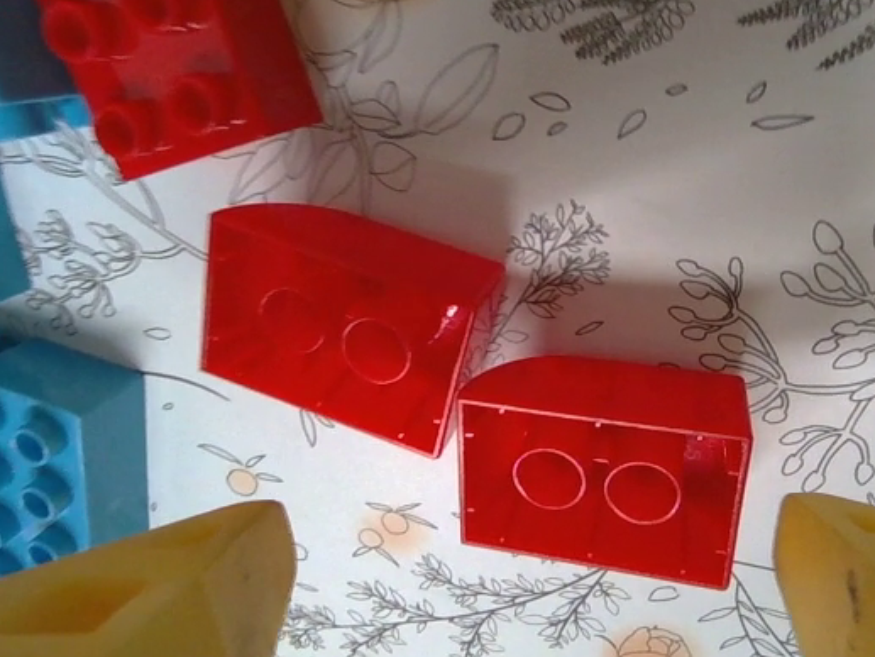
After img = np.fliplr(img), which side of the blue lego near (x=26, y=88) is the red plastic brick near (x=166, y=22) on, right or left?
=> left
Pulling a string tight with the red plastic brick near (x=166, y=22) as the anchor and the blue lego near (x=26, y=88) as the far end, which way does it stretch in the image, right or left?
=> left
